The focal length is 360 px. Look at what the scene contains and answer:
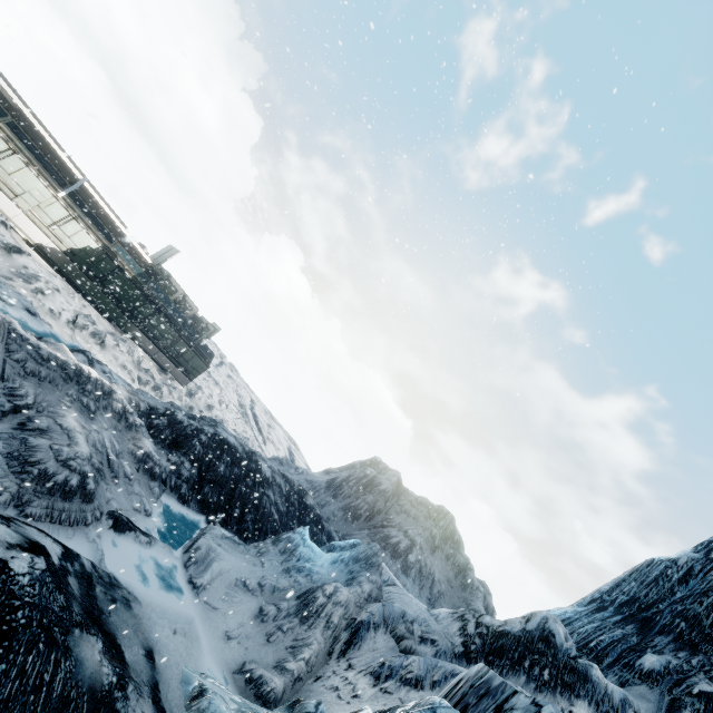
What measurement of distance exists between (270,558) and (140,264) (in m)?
22.2

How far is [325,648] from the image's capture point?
1030 centimetres

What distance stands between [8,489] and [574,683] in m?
16.7

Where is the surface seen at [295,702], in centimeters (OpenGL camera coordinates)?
(-143, -816, -841)

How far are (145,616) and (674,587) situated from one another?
21.5 meters

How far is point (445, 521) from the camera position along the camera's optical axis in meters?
35.8

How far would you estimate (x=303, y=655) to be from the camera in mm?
9711

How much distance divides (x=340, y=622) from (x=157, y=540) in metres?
6.07

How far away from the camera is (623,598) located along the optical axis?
55.7 feet

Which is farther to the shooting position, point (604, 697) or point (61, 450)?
point (604, 697)

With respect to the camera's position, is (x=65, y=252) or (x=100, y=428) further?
(x=65, y=252)

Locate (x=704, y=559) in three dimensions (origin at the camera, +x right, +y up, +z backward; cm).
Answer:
(1660, -970, -1700)

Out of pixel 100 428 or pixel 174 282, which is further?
pixel 174 282

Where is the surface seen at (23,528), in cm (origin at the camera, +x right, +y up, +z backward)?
(-536, -278, -575)

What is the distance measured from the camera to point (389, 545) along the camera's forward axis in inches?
1115

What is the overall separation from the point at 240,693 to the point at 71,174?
90.8 feet

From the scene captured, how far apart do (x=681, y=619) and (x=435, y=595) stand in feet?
60.1

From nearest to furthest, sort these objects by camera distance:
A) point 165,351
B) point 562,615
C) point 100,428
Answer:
1. point 100,428
2. point 562,615
3. point 165,351

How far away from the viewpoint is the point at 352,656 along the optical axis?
10211 mm

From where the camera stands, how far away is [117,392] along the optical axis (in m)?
13.3

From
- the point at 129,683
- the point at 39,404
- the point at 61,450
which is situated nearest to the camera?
the point at 129,683

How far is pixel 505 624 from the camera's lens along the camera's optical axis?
12023 millimetres

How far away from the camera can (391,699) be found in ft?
28.7
